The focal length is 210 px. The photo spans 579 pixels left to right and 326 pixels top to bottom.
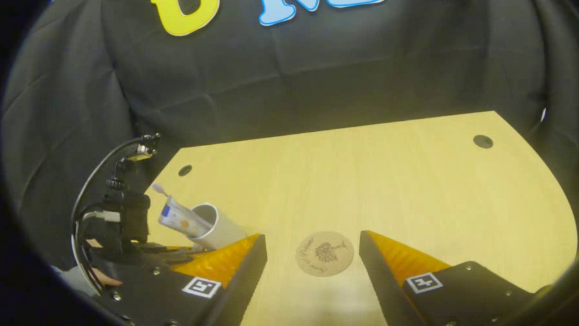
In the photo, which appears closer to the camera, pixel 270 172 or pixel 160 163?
pixel 270 172

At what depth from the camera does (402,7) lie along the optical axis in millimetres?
311

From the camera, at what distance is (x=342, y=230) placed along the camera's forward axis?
0.324 meters

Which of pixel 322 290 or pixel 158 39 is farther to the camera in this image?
pixel 158 39

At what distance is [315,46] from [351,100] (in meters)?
0.203

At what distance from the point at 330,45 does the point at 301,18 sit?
0.396ft

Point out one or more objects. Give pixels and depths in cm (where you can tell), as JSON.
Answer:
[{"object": "coaster", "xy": [324, 252], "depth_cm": 29.9}, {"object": "cup", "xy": [217, 225], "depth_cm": 28.0}, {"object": "black cable", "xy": [84, 187]}]

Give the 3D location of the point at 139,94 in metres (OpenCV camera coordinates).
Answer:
(-0.692, -0.321, 0.716)

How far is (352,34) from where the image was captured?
413mm

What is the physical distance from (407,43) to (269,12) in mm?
393

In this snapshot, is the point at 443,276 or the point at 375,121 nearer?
the point at 443,276

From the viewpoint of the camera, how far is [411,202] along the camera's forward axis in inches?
12.52

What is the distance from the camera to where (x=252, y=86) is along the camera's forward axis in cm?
61.6

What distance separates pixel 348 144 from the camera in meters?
0.502

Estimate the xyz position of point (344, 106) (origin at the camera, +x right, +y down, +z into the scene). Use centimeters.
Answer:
(16.0, -18.6, 56.8)

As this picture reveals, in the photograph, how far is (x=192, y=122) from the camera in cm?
77.0

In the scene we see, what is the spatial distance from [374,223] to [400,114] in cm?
38.9

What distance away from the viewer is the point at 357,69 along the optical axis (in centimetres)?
47.8
